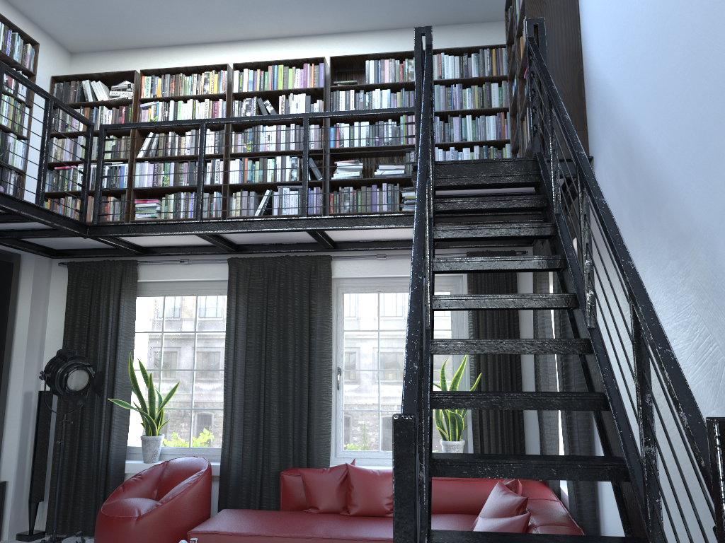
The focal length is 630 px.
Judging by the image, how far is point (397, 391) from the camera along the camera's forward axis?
5.40m

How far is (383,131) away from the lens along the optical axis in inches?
213

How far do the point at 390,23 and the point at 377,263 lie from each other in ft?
7.29

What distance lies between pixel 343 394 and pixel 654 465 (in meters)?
4.09

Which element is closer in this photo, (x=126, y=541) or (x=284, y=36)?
(x=126, y=541)

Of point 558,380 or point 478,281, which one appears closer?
point 558,380

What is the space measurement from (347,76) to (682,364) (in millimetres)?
4411

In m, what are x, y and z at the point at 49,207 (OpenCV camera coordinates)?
(-2.87, -0.36, 5.75)

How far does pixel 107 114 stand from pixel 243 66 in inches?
52.8

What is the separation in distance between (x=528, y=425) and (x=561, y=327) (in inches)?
69.1

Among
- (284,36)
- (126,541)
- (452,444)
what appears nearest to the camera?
(126,541)

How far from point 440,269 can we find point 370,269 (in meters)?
2.87

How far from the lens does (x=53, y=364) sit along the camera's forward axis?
492cm

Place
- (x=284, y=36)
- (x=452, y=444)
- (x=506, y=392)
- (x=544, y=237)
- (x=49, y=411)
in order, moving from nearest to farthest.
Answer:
(x=506, y=392)
(x=544, y=237)
(x=452, y=444)
(x=49, y=411)
(x=284, y=36)

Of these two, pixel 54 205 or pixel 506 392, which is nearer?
pixel 506 392

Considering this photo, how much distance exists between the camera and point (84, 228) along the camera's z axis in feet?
16.0

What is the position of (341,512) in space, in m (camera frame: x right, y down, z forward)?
(-0.15, 1.94, 4.57)

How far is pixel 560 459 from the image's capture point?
5.77 ft

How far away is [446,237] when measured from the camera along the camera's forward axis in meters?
2.83

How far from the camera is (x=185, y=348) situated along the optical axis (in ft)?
18.8

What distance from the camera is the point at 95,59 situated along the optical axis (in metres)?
6.27

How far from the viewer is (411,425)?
1.16 metres

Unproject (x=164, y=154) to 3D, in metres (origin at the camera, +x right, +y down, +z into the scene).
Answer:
(-1.79, -0.83, 5.67)
